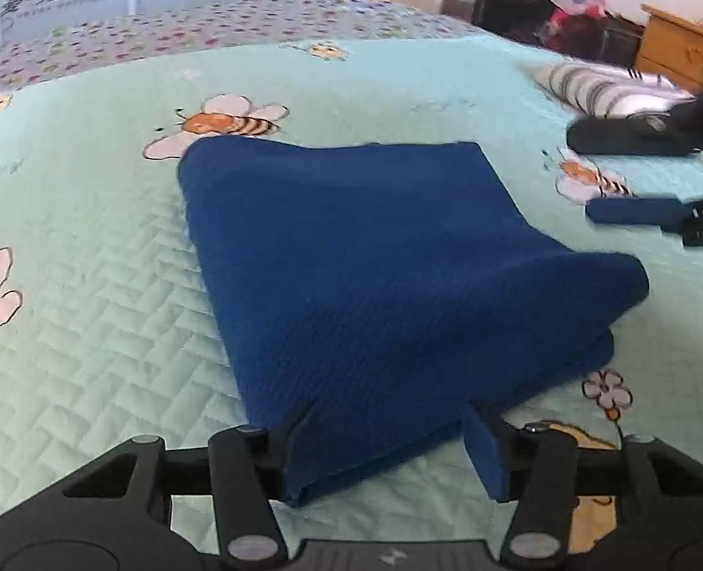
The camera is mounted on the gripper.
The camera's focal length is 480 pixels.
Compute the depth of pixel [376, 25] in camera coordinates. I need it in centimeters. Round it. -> 102 cm
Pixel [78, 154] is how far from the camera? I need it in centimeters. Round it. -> 41 cm
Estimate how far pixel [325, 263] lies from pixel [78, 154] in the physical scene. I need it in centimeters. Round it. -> 34 cm
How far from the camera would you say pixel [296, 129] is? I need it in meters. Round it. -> 0.47 m
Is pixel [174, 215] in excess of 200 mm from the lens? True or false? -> True
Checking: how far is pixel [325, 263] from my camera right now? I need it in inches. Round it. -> 9 in
